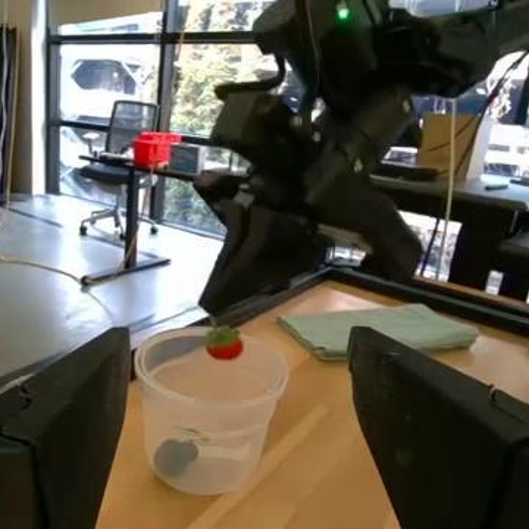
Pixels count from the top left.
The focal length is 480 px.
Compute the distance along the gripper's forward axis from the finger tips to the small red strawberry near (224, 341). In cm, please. roughly 23.1 centimeters
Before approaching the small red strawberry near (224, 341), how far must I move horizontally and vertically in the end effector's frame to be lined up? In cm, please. 0.9 centimeters right, 12.3 centimeters down
